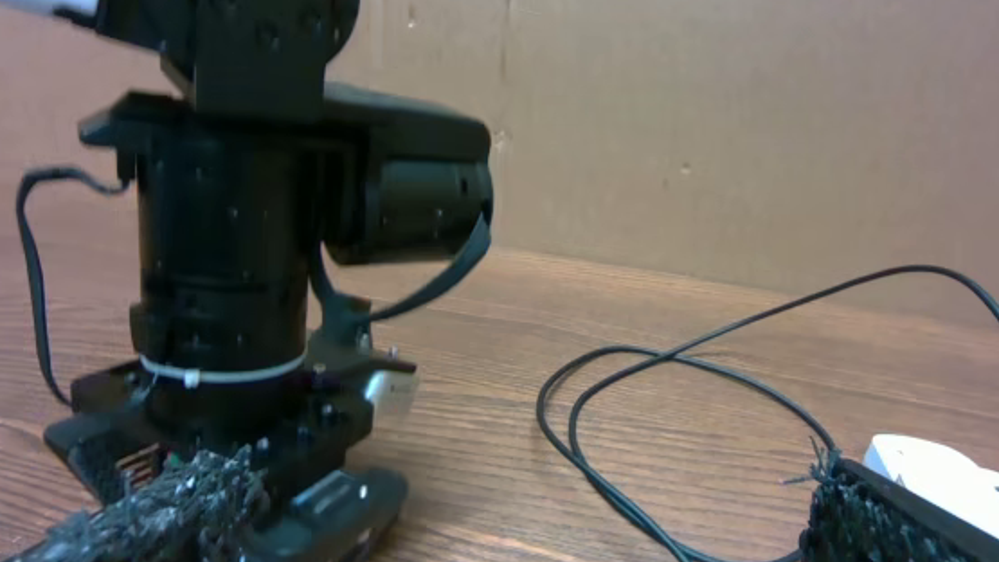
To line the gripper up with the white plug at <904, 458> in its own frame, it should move 8.6 inches to the right and 6.8 inches down.
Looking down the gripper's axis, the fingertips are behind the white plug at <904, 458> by 7.8 inches.
